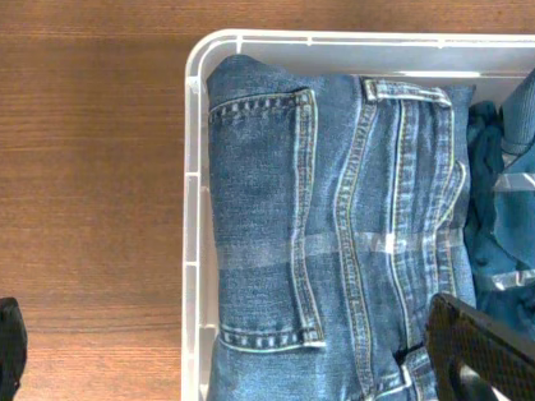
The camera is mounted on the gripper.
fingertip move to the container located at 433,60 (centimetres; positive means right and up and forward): (+13, +2, +20)
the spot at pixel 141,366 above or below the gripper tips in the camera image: below
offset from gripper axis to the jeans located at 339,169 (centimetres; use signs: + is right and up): (+7, -4)
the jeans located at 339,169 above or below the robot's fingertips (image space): above
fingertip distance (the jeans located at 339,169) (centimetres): 19
